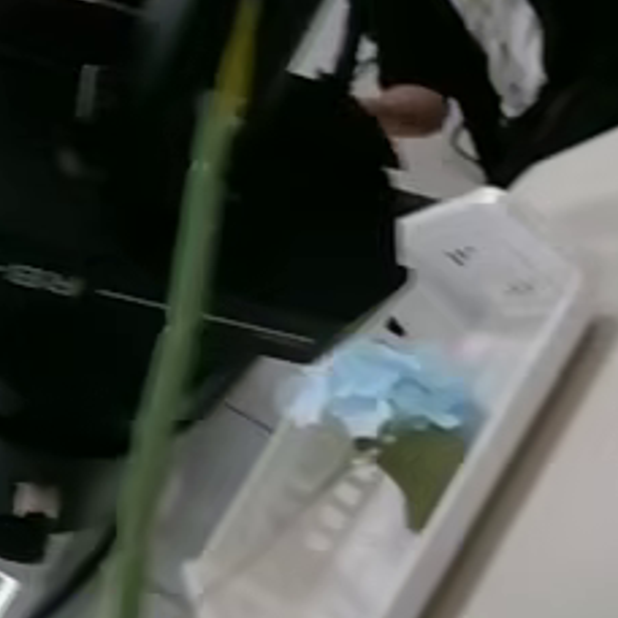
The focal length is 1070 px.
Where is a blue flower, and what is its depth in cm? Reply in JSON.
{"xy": [367, 391], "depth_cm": 76.0}
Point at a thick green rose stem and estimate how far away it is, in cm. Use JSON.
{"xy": [201, 210], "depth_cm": 20.1}
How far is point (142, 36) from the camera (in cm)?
20.8
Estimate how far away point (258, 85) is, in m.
0.201
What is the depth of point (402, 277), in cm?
23.7
